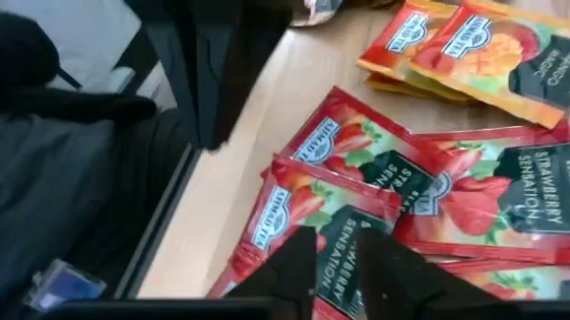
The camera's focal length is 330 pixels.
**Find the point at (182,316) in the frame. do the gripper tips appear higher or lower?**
The gripper tips are higher in the frame.

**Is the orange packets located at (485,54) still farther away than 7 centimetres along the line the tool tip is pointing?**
Yes.

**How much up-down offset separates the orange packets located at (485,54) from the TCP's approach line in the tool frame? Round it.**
You need 6 centimetres up.

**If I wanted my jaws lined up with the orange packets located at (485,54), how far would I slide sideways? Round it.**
Maybe 8 centimetres right.

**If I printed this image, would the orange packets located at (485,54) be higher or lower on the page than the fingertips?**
In the image, the orange packets located at (485,54) appears higher than the fingertips.

